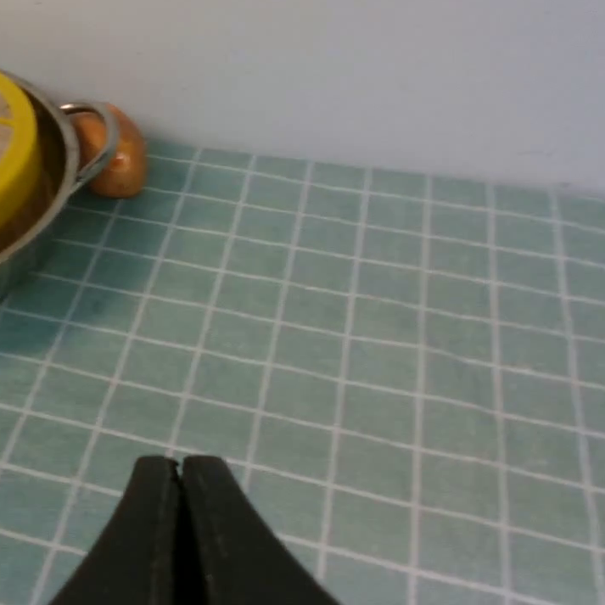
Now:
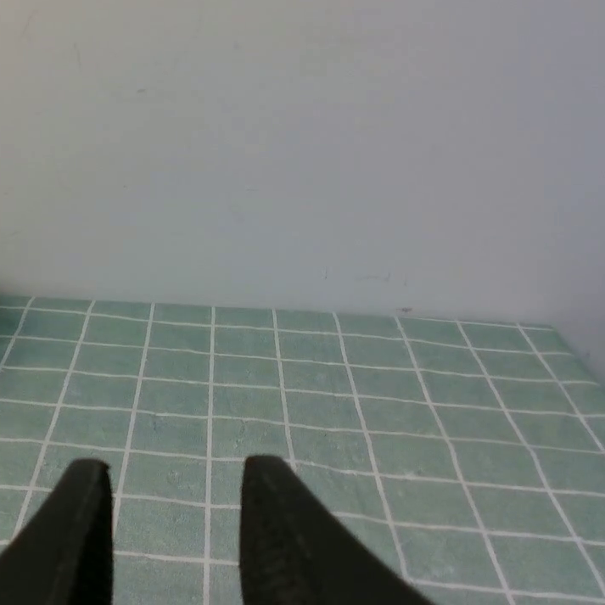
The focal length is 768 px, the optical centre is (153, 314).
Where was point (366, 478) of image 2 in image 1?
[486, 369]
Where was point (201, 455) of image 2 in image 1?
[341, 332]
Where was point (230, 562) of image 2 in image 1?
[356, 433]
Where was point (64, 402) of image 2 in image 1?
[226, 268]
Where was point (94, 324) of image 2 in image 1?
[254, 184]
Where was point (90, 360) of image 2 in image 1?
[249, 224]
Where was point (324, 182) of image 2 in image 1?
[503, 61]
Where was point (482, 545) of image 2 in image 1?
[577, 443]
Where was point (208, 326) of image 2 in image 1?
[361, 192]
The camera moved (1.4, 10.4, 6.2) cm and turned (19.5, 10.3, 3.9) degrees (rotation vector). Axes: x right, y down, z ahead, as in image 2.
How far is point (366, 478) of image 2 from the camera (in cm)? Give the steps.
Match in image 1: (486, 369)
Lens distortion: small
With the camera's turn undone = (486, 369) rotated by (-19.5, -10.3, -3.9) degrees = (363, 618)
Disparity in y = 618 - 478 = 140 px
Pixels from centre = 618 - 314 = 304 px
Depth = (focal length * move down - pixels from centre * move ahead) / disparity = (768 * 10.4 - 304 * 6.2) / 140 = (7987.2 - 1884.8) / 140 = 6102.4 / 140 = 43.6 cm
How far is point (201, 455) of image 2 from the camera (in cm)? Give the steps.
Match in image 1: (341, 332)
Lens distortion: small
With the camera's turn undone = (341, 332) rotated by (-19.5, -10.3, -3.9) degrees = (216, 593)
Disparity in y = 593 - 455 = 138 px
Pixels from centre = 593 - 314 = 279 px
Depth = (focal length * move down - pixels from centre * move ahead) / disparity = (768 * 10.4 - 279 * 6.2) / 138 = (7987.2 - 1729.8) / 138 = 6257.4 / 138 = 45.3 cm
